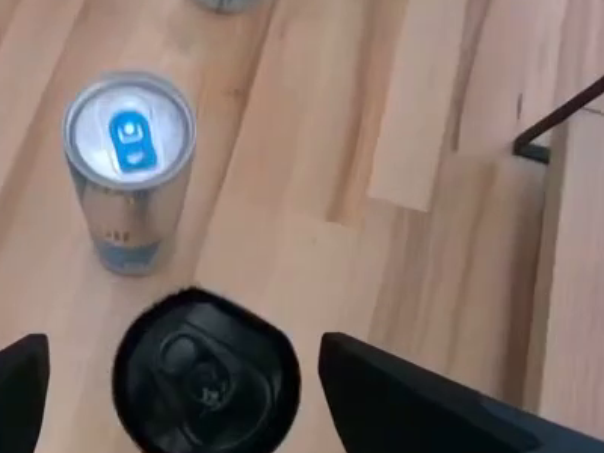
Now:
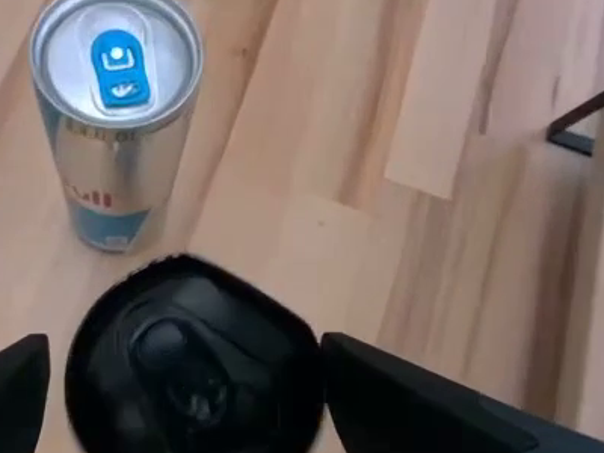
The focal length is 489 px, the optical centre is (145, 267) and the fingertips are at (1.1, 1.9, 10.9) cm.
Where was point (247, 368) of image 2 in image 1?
[244, 369]
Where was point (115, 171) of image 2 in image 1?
[132, 217]
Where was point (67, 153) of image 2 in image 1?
[92, 205]
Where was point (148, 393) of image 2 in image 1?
[171, 387]
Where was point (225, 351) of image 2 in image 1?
[227, 357]
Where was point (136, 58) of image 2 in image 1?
[144, 131]
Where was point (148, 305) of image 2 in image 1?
[168, 325]
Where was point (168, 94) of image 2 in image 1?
[171, 158]
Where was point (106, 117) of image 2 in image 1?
[123, 179]
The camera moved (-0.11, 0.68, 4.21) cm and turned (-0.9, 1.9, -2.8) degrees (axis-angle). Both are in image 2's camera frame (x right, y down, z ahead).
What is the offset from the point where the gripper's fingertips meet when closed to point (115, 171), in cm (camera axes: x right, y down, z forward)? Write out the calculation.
Same point in image 1: (132, 217)
Lens distortion: small
Corrected for the turn = (132, 217) rotated by (0.9, -1.9, 2.8) degrees = (118, 208)
Shift in y = 208 − 171 = 37 px
Pixels from centre = 208 − 267 = -59 px
Depth = (focal length × move down − pixels from centre × move ahead) ÷ shift = (489 × 0.68 − (-59) × 4.21) ÷ 37 = (332.52 − (-248.39)) ÷ 37 = 580.91 ÷ 37 = 15.7 cm
Right of the camera = (x − centre x) × depth ÷ focal length = (115 − 145) × 15.7 ÷ 489 = -1.0 cm
Down from the camera = (y − centre y) × depth ÷ focal length = (171 − 267) × 15.7 ÷ 489 = -3.1 cm
From the fingertips = (right, down, depth) − fingertips = (-1.0, -3.1, 15.7) − (1.1, 1.9, 10.9) = (-2.1, -5.0, 4.8) cm
If I closed now, would that point be between the fingertips? no
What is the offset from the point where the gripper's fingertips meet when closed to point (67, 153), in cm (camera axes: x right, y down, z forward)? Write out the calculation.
Same point in image 1: (92, 205)
Lens distortion: small
Corrected for the turn = (92, 205) rotated by (0.9, -1.9, 2.8) degrees = (79, 194)
Shift in y = 194 − 153 = 41 px
Pixels from centre = 194 − 267 = -73 px
Depth = (focal length × move down − pixels from centre × move ahead) ÷ shift = (489 × 0.68 − (-73) × 4.21) ÷ 41 = (332.52 − (-307.33)) ÷ 41 = 639.85 ÷ 41 = 15.6 cm
Right of the camera = (x − centre x) × depth ÷ focal length = (67 − 145) × 15.6 ÷ 489 = -2.5 cm
Down from the camera = (y − centre y) × depth ÷ focal length = (153 − 267) × 15.6 ÷ 489 = -3.6 cm
From the fingertips = (right, down, depth) − fingertips = (-2.5, -3.6, 15.6) − (1.1, 1.9, 10.9) = (-3.6, -5.5, 4.7) cm
If I closed now, would that point be between the fingertips? no
